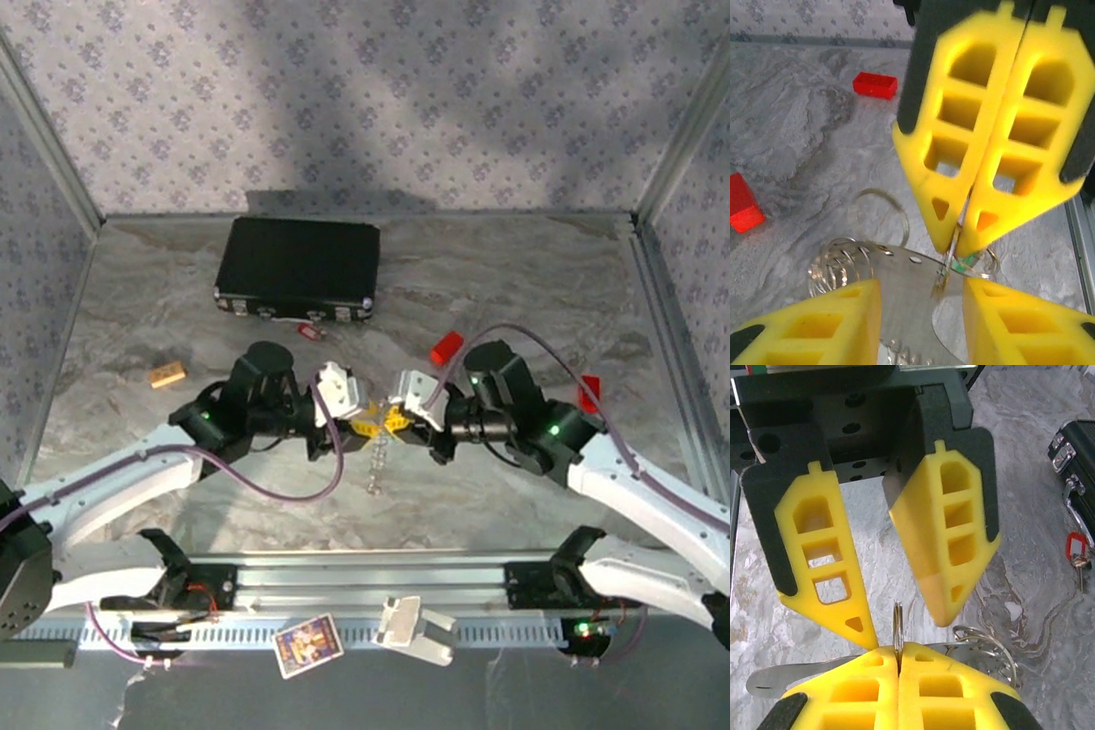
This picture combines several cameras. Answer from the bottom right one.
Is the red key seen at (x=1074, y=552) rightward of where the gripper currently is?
Yes.

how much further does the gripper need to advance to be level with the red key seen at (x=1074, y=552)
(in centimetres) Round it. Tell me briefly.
The approach-axis offset between the TCP and the red key seen at (x=1074, y=552) is 26 centimeters.

